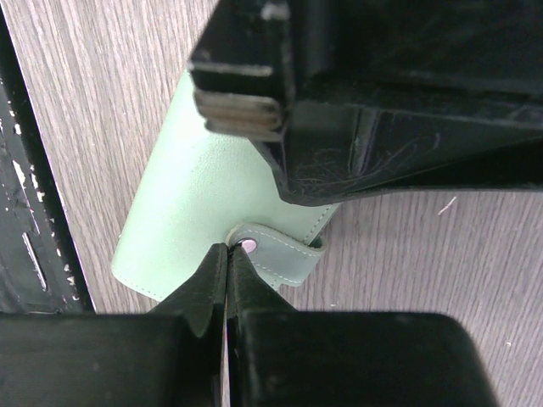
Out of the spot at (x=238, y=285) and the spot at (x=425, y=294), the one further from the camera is the spot at (x=425, y=294).
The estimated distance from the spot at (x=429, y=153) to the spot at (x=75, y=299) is 7.8 inches.
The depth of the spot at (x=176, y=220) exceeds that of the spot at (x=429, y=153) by 2.2 inches.
